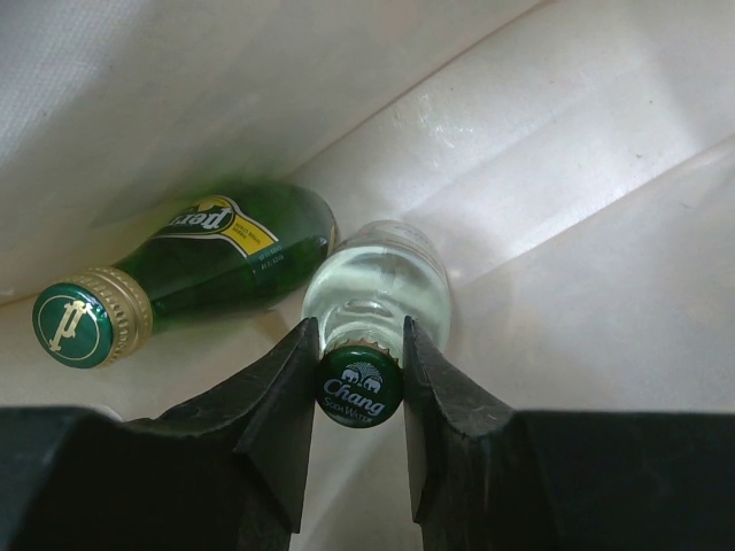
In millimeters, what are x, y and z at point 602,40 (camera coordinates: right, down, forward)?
(125, -128, 246)

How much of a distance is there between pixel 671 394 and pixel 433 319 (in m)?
0.205

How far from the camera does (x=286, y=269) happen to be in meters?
0.207

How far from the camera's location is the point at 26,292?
0.135 m

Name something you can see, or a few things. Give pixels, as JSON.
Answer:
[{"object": "green glass bottle", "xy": [218, 258]}, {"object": "clear glass bottle", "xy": [385, 281]}]

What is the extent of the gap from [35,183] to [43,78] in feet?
0.093

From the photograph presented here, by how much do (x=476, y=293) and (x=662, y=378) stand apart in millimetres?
125

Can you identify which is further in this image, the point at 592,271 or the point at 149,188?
the point at 592,271

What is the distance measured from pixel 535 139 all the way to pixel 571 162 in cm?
2.5

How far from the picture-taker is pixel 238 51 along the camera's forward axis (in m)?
0.129

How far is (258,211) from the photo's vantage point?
0.203 meters

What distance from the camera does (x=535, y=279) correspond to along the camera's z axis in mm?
279

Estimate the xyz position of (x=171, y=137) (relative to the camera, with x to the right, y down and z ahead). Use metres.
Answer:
(-0.063, -0.042, 0.137)

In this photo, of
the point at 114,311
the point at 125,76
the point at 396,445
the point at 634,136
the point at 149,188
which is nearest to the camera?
the point at 396,445

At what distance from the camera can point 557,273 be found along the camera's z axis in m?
0.275

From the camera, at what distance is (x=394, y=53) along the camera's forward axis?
8.79 inches

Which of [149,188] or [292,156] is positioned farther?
[292,156]

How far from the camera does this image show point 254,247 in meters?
0.188
